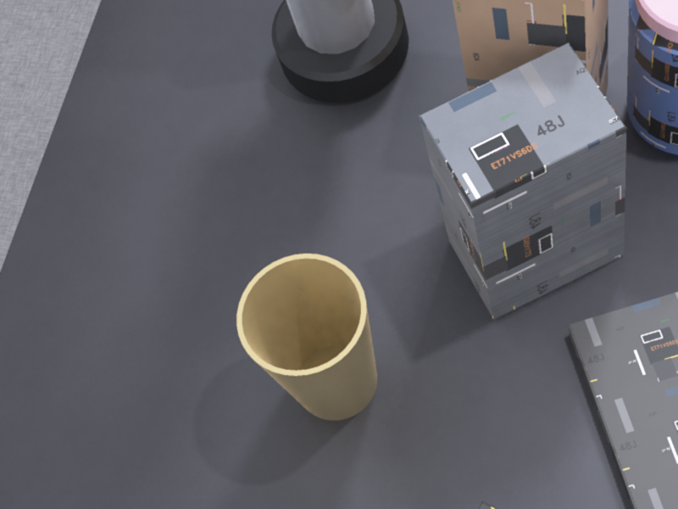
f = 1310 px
Measured from the camera, the farther of the box at (530, 178) and the cup at (311, 332) is the cup.
When the spot at pixel (640, 486) and the spot at pixel (91, 130) are compared by camera distance, the farther is the spot at pixel (91, 130).
Given the spot at pixel (567, 208) and the spot at pixel (340, 83), the farther one from the lens is the spot at pixel (340, 83).
The estimated depth of the spot at pixel (354, 375) from the camera is 749 mm.
The distance between the camera and the spot at pixel (280, 26) comes out to 909 mm.
The distance between the lens and the spot at pixel (383, 9) is 899 mm.
